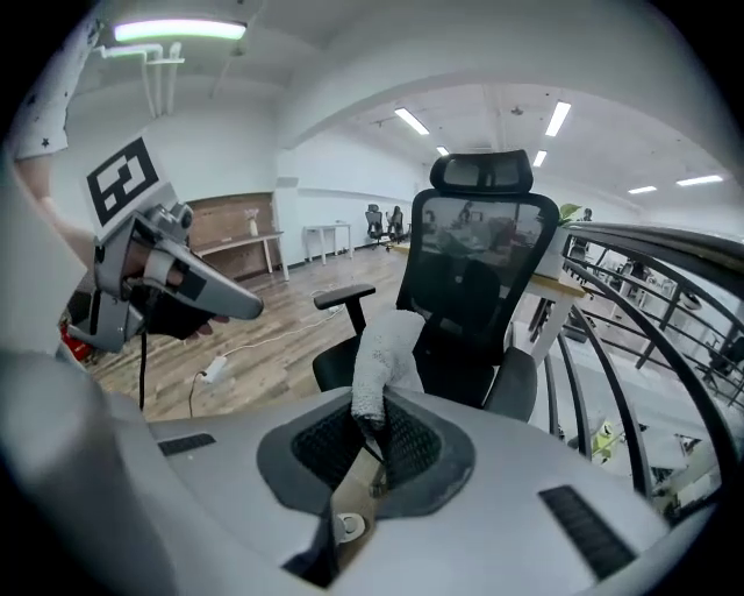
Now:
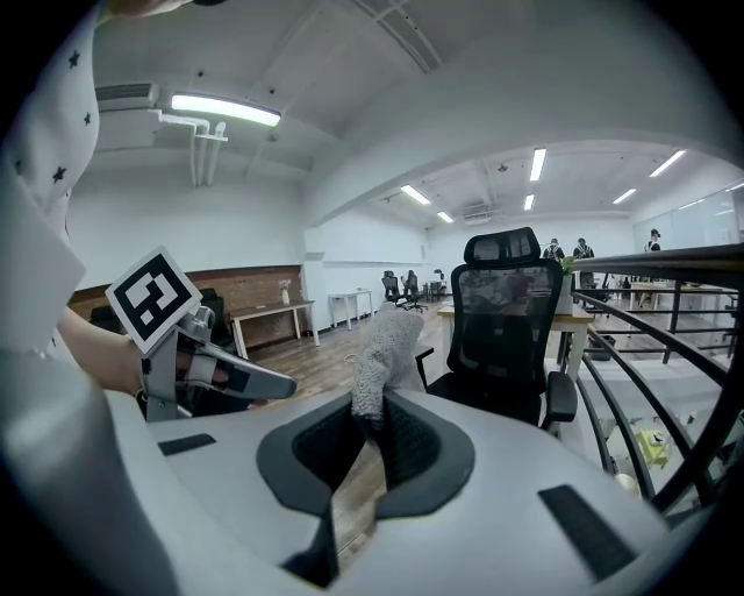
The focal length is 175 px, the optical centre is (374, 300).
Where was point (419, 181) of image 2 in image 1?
[416, 105]
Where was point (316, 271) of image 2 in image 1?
[290, 200]
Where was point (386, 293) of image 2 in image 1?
[368, 229]
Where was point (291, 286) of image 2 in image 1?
[260, 216]
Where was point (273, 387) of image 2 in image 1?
moved
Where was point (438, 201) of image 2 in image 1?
[440, 135]
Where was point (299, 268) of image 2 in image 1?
[270, 196]
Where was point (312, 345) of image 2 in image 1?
[281, 279]
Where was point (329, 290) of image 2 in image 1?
[304, 221]
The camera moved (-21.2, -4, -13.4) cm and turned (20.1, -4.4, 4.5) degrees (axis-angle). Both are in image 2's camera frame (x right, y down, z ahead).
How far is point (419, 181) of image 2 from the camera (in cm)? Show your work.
Same point in image 1: (416, 105)
Lens distortion: too large to triangulate
Depth by eye ≈ 379.2 cm
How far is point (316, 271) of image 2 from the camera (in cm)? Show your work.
Same point in image 1: (290, 200)
Lens distortion: too large to triangulate
Depth by eye ≈ 335.9 cm
